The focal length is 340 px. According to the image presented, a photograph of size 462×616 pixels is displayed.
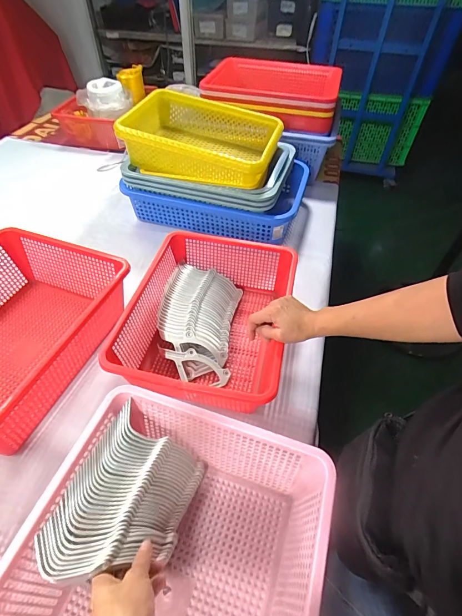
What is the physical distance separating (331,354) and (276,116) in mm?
642

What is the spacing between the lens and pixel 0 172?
3.748 ft

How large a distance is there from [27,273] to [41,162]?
2.211ft

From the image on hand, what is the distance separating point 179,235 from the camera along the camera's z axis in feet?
2.299

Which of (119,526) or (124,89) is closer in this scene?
(119,526)

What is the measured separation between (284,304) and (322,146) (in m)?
0.631

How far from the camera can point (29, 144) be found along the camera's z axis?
1228mm

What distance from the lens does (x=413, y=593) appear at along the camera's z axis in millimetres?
348

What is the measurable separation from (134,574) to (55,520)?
0.108m

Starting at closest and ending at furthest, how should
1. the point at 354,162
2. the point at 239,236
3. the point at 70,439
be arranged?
the point at 70,439
the point at 239,236
the point at 354,162

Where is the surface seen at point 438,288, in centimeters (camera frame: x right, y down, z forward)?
(24.5, -2.3, 39.8)

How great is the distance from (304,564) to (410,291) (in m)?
0.335

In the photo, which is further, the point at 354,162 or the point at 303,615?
the point at 354,162

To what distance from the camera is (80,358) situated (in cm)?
62.6

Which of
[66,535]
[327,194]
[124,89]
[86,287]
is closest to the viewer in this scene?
[66,535]

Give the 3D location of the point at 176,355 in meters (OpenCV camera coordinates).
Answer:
(-0.098, 0.086, 0.609)

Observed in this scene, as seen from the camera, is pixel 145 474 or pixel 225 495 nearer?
pixel 145 474

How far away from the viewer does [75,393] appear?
59.8 cm

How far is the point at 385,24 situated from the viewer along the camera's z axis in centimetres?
174.5

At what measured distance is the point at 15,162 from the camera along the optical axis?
1178 millimetres

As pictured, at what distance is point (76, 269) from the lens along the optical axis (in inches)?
27.43

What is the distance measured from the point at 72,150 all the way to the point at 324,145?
89.4 centimetres

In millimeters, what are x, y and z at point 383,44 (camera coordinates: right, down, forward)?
(823, -1418, 1810)
